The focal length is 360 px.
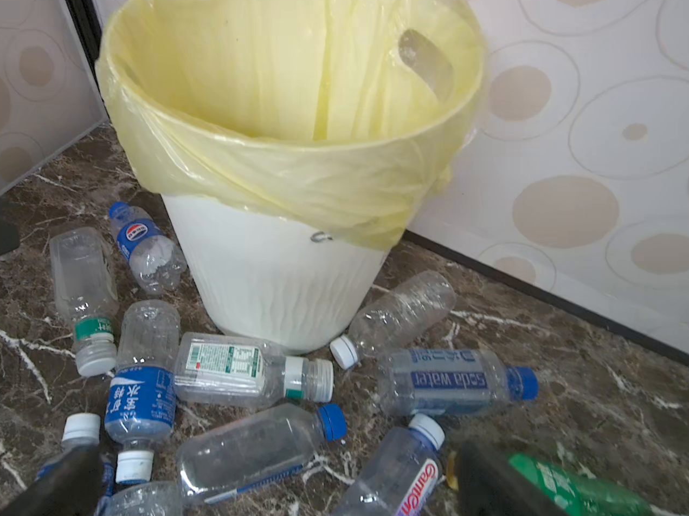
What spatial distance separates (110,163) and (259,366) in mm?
443

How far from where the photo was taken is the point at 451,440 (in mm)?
416

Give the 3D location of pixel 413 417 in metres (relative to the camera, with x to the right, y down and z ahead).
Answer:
(0.069, 0.160, 0.413)

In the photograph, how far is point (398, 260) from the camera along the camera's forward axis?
1.777ft

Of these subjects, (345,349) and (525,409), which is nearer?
(345,349)

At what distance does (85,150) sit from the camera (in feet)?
1.83

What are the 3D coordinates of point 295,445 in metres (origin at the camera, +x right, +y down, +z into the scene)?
(-0.047, 0.162, 0.334)

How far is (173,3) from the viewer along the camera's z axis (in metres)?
0.28

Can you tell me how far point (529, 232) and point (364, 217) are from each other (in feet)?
1.25

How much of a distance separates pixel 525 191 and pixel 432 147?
33.0cm

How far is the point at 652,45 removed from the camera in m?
0.37

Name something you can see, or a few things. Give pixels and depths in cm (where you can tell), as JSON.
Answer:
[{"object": "clear blue-capped bottle", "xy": [249, 452]}, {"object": "green bottle", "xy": [581, 499], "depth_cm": 34.9}, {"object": "Ganten bottle", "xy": [373, 499], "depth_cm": 32.4}]

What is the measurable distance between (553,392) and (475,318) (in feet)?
0.35

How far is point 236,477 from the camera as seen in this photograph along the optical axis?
12.06 inches

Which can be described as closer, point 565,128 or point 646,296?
point 565,128

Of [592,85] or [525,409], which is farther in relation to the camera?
[525,409]

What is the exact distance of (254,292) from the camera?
30.2cm

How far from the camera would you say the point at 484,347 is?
1.604ft
